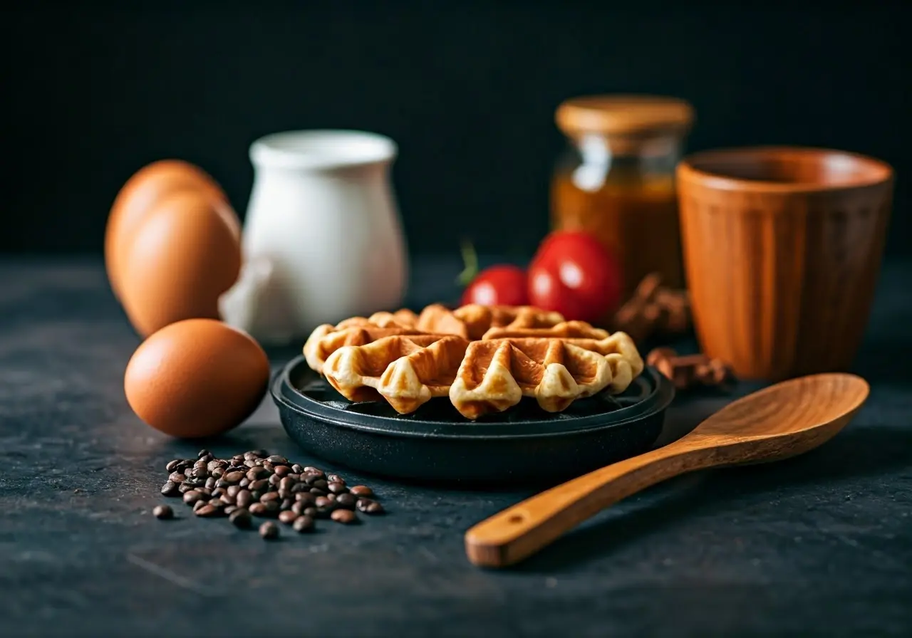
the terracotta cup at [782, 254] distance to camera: 76.4 centimetres
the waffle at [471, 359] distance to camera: 65.8 centimetres
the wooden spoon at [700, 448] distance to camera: 64.2 centimetres
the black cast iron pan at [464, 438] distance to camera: 63.1 centimetres
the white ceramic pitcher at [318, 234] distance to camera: 83.9 centimetres
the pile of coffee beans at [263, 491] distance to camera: 64.4 centimetres
